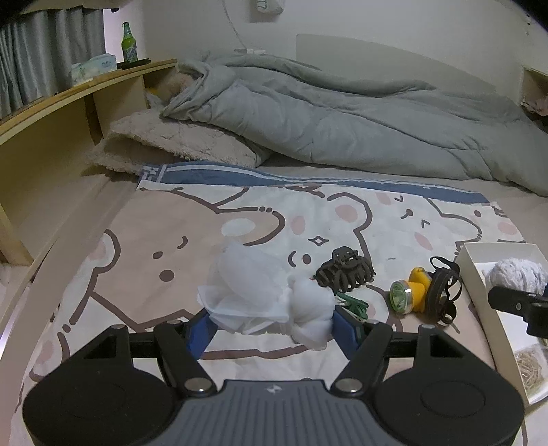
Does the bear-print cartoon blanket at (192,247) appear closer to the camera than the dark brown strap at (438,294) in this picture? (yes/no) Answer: no
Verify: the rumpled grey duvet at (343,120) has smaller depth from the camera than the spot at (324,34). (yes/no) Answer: yes
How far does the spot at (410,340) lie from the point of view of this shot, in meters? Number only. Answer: 0.086
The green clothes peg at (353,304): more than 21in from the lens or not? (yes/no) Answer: no
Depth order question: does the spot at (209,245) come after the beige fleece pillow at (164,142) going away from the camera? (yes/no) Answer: no
